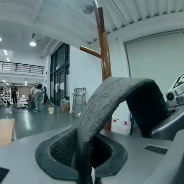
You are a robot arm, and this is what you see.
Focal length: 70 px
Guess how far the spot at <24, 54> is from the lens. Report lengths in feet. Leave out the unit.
13.9
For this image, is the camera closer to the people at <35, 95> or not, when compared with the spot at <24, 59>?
yes
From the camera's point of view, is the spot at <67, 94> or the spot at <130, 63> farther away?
spot at <67, 94>
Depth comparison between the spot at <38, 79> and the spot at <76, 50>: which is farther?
spot at <38, 79>
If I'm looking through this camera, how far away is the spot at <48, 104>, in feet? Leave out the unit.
15.6
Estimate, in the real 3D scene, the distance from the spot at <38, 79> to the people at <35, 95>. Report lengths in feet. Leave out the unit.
12.4
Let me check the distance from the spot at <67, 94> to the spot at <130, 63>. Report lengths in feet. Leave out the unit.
10.4
